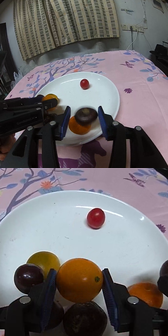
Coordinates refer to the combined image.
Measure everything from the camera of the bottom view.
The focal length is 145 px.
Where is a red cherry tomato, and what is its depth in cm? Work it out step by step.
Location: (96, 218)
Edges: (91, 228), (100, 208)
Size in pixels = sqrt((100 - 91)^2 + (228 - 208)^2) = 22 px
Physical size ≈ 3.4 cm
Distance from the camera = focal length * physical size / size in pixels = 145 * 3.4 / 22 = 22.4 cm
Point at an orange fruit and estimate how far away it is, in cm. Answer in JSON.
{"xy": [78, 279], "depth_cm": 10.4}
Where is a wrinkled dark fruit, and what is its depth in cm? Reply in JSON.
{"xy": [84, 322], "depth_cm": 11.5}
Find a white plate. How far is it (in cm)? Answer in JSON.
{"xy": [128, 247], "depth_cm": 21.5}
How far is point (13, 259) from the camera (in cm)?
17.2
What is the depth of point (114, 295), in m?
0.084
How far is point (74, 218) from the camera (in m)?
0.235
